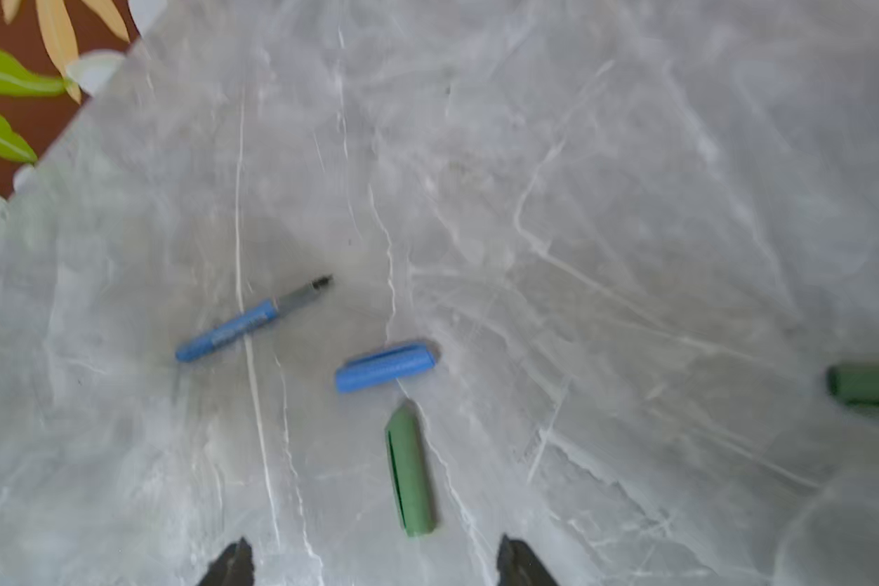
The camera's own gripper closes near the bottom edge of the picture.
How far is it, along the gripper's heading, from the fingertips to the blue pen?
21.2cm
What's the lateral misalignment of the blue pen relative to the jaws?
8.5cm to the left
